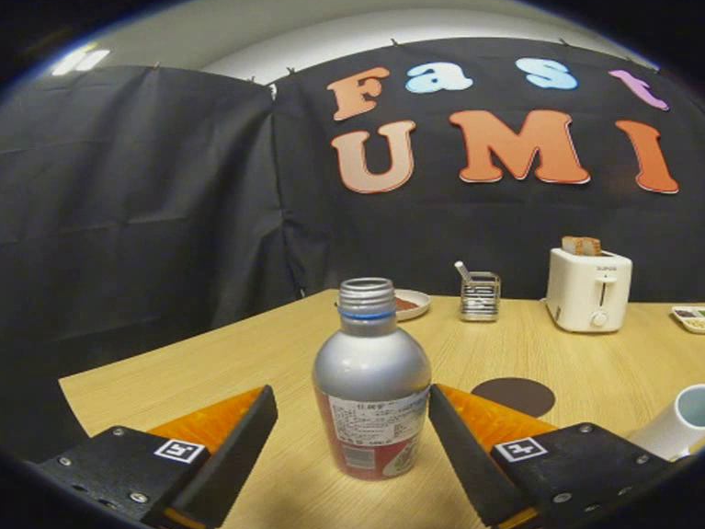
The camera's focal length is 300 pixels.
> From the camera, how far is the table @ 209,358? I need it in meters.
Looks like 0.470 m.
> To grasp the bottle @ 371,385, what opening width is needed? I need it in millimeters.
roughly 68 mm
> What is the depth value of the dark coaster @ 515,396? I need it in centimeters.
About 28.3 cm from the camera.
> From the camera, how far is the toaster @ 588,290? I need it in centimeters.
Roughly 38.7 cm from the viewpoint.
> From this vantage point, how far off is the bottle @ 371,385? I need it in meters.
Roughly 0.151 m from the viewpoint.
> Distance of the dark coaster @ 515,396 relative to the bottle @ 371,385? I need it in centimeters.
Around 23.9 cm, point to point.
